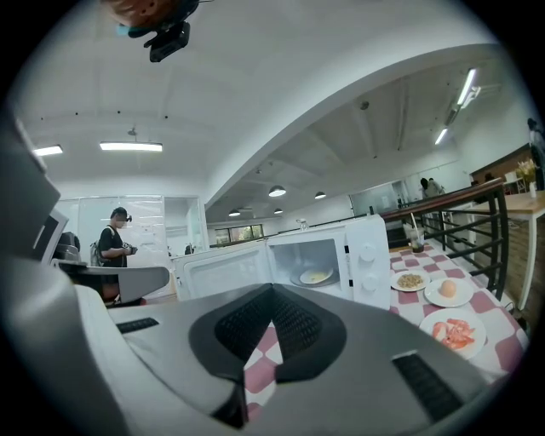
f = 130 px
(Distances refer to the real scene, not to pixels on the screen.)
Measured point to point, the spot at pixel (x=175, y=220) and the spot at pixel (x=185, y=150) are 6.0 ft apart.
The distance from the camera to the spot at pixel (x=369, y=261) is 0.8 ft.
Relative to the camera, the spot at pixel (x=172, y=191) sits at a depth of 8.5 ft.
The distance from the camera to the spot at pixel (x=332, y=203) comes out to 13.8 ft.
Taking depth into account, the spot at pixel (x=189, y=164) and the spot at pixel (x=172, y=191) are 2.7 ft apart.
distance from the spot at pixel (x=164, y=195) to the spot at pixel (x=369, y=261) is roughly 11.6 ft
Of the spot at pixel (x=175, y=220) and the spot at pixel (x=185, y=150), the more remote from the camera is the spot at pixel (x=175, y=220).
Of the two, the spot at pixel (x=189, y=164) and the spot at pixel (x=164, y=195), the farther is the spot at pixel (x=189, y=164).
